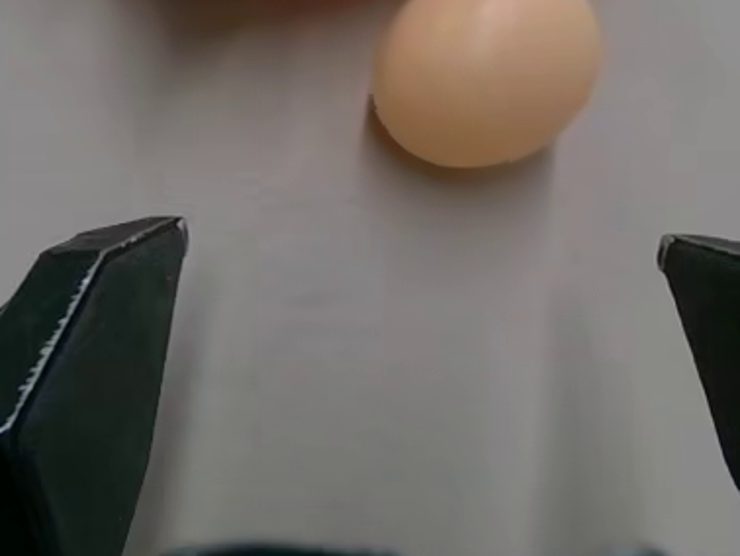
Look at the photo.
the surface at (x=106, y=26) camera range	14.0 cm.
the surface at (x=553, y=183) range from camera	16.1 cm.
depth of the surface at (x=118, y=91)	13.6 cm.
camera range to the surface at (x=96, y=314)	7.0 cm.
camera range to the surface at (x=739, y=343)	8.4 cm.
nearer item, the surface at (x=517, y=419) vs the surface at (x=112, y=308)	The surface at (x=112, y=308).
